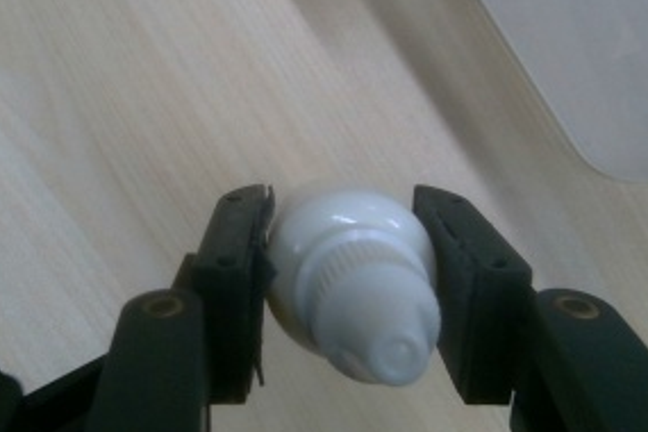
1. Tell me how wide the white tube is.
I'd estimate 28 mm.
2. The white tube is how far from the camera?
The camera is 71 mm from the white tube.
